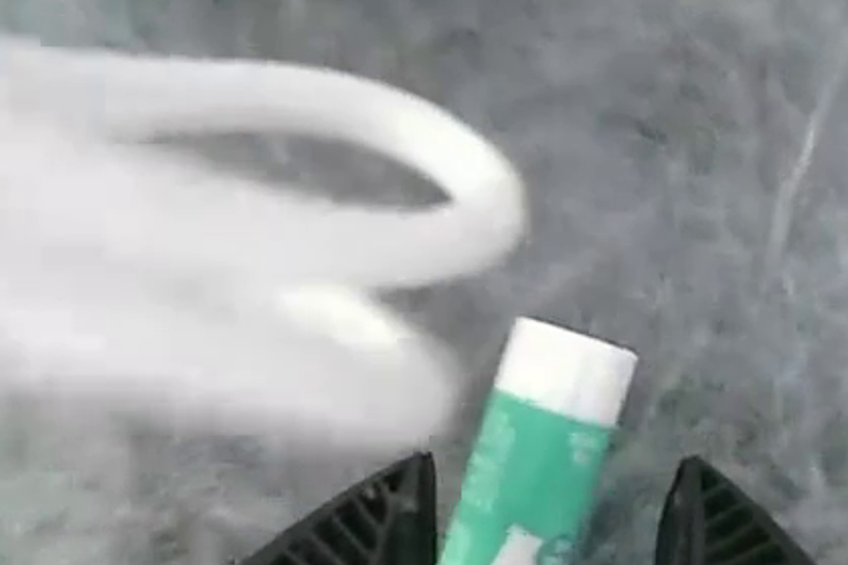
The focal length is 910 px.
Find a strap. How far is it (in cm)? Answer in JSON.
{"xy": [274, 197], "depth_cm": 16.2}
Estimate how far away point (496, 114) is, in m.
0.16
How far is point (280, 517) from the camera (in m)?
0.16
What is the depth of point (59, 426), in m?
0.16
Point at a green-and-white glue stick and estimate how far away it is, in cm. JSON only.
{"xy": [525, 543], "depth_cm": 13.3}
